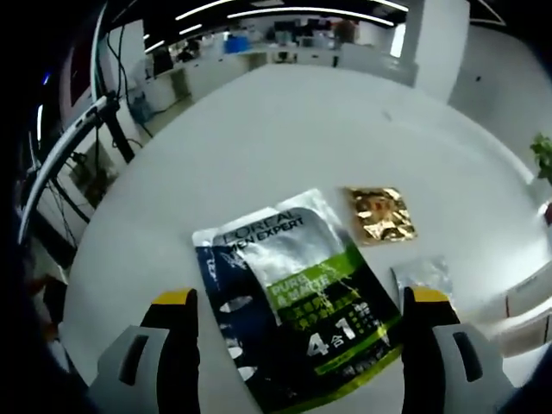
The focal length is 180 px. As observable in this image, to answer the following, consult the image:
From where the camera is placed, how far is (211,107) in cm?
31.1

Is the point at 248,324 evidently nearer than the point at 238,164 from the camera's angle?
Yes

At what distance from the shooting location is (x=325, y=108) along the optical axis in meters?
0.296

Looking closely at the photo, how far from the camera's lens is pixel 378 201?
166 mm

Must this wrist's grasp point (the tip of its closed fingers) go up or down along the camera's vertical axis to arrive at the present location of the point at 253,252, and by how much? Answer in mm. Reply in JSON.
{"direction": "up", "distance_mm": 20}

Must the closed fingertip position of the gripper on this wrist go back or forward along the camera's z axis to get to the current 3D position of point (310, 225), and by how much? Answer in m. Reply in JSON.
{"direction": "forward", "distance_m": 0.024}

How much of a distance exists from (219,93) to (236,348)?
51.4 cm

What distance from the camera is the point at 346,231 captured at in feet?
0.479

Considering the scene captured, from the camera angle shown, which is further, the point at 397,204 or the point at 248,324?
the point at 397,204

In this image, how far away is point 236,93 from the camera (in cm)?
35.9

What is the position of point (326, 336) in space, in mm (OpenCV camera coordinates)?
(21, 80, 97)

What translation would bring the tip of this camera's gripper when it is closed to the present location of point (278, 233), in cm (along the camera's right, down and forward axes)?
(-1.0, -3.4, 1.9)

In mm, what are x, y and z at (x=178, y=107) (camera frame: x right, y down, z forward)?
(-1940, -1754, 2226)

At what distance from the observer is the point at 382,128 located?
262mm

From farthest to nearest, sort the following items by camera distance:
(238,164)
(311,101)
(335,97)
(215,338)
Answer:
(335,97)
(311,101)
(238,164)
(215,338)

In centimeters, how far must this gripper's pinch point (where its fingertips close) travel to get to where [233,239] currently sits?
5.6

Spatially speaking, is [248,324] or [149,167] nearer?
[248,324]

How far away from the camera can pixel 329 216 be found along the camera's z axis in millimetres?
155

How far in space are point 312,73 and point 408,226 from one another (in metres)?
0.613

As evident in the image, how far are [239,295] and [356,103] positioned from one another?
39.8cm

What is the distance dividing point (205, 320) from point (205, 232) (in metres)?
0.073

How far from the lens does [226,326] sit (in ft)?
0.327

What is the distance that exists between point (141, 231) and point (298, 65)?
2.893ft

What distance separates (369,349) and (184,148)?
30.9 centimetres

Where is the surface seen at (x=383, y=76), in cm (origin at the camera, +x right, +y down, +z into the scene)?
(48.0, -73.2, 69.4)

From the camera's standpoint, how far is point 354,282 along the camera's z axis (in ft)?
0.391

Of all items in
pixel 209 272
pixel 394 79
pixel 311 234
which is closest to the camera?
pixel 209 272
